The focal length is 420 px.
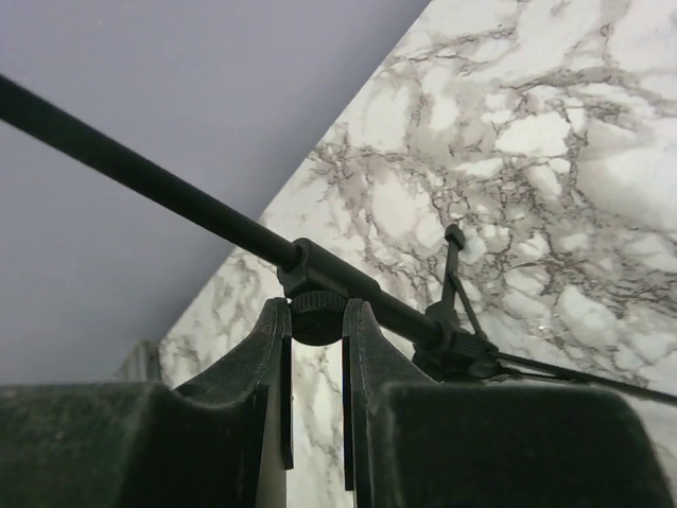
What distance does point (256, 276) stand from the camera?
48.3 centimetres

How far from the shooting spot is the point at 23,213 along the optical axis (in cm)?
46.9

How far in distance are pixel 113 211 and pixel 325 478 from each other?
1.314ft

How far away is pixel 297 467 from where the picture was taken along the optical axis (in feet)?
1.041

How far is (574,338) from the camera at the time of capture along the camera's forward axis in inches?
8.93

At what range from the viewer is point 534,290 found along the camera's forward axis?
0.255 m

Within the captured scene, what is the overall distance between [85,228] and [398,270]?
0.394 m

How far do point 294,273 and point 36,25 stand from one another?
435 millimetres

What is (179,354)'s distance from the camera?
1.722 feet

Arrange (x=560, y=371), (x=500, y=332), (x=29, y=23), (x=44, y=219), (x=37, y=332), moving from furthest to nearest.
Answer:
(x=37, y=332), (x=44, y=219), (x=29, y=23), (x=500, y=332), (x=560, y=371)

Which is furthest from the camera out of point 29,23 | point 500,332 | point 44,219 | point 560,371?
point 44,219

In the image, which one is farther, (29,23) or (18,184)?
(18,184)

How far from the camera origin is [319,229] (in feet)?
1.440

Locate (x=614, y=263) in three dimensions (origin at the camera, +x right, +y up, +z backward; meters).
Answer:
(0.155, -0.005, -0.230)

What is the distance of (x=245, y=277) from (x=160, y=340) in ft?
0.696

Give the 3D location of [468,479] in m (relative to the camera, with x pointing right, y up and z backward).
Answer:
(0.009, -0.016, -0.029)

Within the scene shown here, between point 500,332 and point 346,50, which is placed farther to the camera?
point 346,50

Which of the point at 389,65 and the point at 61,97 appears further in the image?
the point at 389,65

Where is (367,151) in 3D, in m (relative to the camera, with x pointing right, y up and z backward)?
(0.031, 0.110, -0.444)

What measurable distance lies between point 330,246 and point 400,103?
6.79 inches

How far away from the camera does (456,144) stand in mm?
358

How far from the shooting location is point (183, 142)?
1.643 feet

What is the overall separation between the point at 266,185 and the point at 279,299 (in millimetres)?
445
